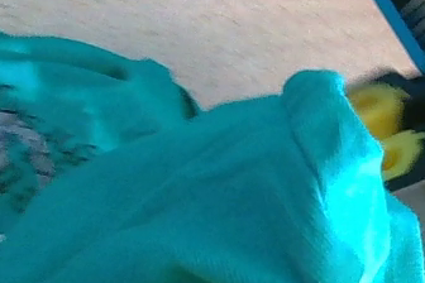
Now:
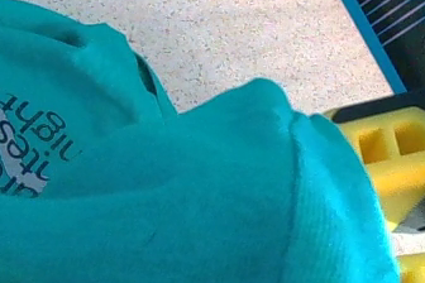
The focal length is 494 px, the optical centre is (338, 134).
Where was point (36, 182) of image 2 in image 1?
hidden
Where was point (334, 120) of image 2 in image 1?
moved
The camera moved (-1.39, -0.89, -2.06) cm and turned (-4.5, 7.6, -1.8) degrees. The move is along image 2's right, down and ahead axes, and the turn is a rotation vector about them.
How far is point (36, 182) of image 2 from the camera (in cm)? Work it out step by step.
Same point in image 1: hidden, so can't triangulate
Depth ≈ 28.1 cm
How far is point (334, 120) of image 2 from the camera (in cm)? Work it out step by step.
Same point in image 1: it moved, so can't triangulate
Depth ≈ 14.8 cm
